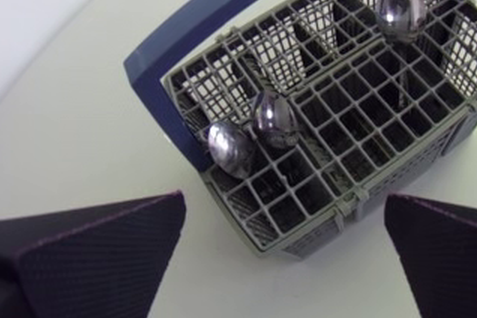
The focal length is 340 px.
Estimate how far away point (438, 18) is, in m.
0.213
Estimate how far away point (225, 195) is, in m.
0.190
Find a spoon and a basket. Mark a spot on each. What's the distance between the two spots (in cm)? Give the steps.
Spoon: pixel (230, 143), depth ≈ 18.1 cm
Basket: pixel (317, 54), depth ≈ 23.3 cm
Gap across the image ≈ 7.8 cm
Depth gap = 23.3 − 18.1 = 5.2 cm
Total distance = √(gap across the image² + depth gap²) = √(7.8² + 5.2²) = 9.4 cm
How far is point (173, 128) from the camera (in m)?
0.161
